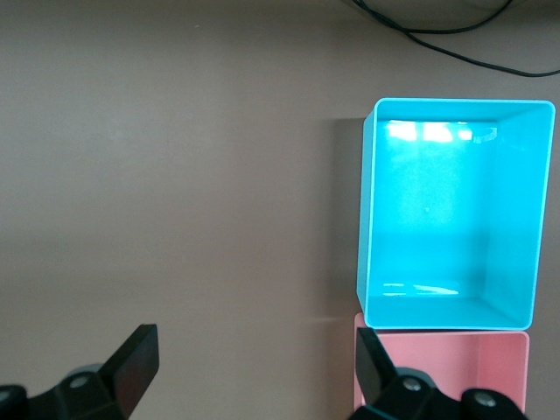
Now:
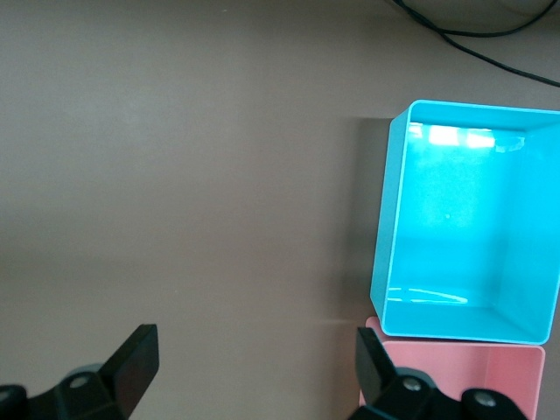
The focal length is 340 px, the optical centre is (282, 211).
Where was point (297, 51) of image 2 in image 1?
[269, 59]
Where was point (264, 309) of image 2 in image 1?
[254, 311]
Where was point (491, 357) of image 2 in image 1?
[481, 346]
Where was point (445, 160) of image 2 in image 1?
[421, 155]
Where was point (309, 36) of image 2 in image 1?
[279, 44]
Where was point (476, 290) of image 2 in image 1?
[461, 282]
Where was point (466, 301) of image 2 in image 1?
[452, 292]
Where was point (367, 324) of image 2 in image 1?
[356, 320]
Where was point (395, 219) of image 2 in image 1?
[370, 215]
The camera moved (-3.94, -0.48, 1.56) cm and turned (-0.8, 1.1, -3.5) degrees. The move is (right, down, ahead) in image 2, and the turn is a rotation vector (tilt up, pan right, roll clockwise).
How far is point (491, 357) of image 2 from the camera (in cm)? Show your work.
Match in image 1: (481, 346)
Lens distortion: small
With the camera's turn undone = (481, 346) rotated by (0.8, -1.1, 3.5) degrees = (463, 351)
Shift in x = 463 - 491 = -28 px
Pixels from centre = 463 - 282 = 181 px
Depth = (focal length * move right - pixels from centre * move ahead) / shift = (340 * (-3.94) - 181 * 1.56) / (-28) = (-1339.6 - 282.36) / (-28) = -1621.96 / (-28) = 57.9 cm
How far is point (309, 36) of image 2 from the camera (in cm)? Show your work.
Match in image 1: (279, 44)
Lens distortion: small
With the camera's turn undone = (279, 44) rotated by (0.8, -1.1, 3.5) degrees = (283, 38)
Shift in x = 283 - 309 = -26 px
Pixels from centre = 283 - 282 = 1 px
Depth = (focal length * move right - pixels from centre * move ahead) / shift = (340 * (-3.94) - 1 * 1.56) / (-26) = (-1339.6 - 1.56) / (-26) = -1341.16 / (-26) = 51.6 cm
